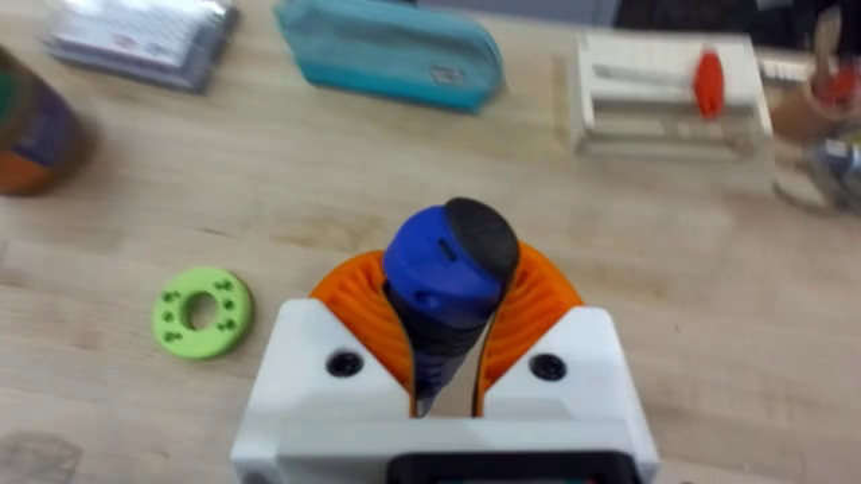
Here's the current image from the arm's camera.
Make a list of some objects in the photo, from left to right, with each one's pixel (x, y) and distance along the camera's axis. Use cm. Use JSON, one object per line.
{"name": "brown jar", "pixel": [41, 136], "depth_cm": 48.9}
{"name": "green ring", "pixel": [171, 327], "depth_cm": 46.5}
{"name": "gray plastic package", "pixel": [176, 45], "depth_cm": 56.1}
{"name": "teal pencil case", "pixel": [376, 47], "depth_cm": 52.0}
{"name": "red-handled tool", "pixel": [708, 75], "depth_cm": 50.8}
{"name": "brown cup", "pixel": [799, 118], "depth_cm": 53.0}

